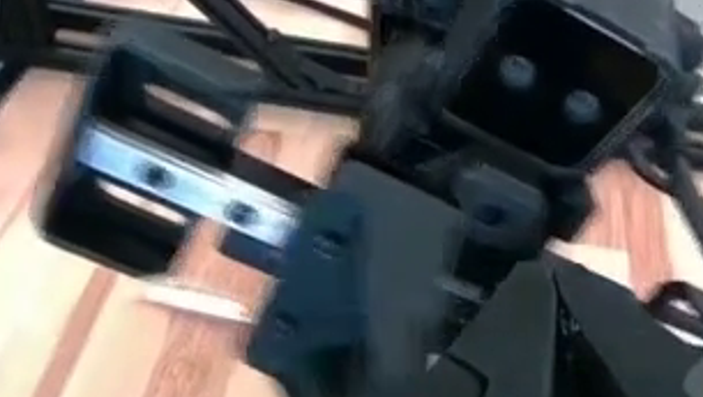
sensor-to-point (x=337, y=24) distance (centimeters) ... 70.9
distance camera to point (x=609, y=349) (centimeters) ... 7.4
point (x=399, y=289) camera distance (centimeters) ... 14.6
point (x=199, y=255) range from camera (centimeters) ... 53.1
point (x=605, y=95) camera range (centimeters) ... 16.1
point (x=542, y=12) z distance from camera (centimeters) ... 15.3
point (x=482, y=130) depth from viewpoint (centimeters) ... 17.5
